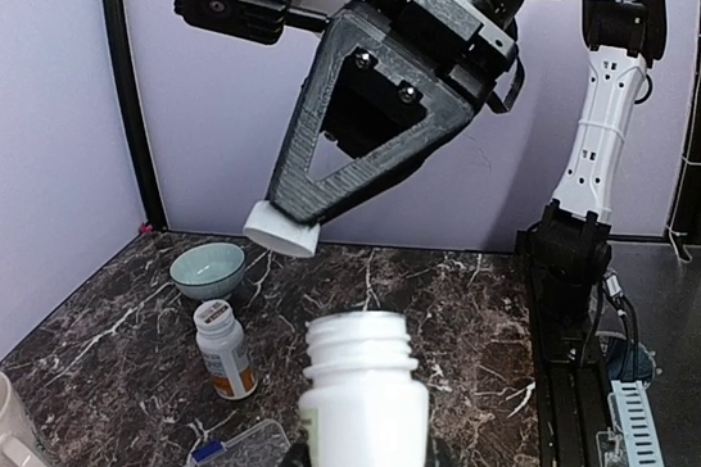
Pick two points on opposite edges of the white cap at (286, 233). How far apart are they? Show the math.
Actual size ≈ 2.5 cm
Edges: (249, 216), (315, 247)
Size in pixels = sqrt((315 - 249)^2 + (247 - 216)^2) = 73 px
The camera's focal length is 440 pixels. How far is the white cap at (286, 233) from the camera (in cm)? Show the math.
Distance = focal length * actual size / size in pixels = 440 * 2.5 / 73 = 15.1 cm
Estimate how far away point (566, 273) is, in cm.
45.6
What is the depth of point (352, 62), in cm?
15.6
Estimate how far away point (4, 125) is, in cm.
50.6
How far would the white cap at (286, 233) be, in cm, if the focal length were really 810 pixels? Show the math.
Distance = focal length * actual size / size in pixels = 810 * 2.5 / 73 = 27.7 cm
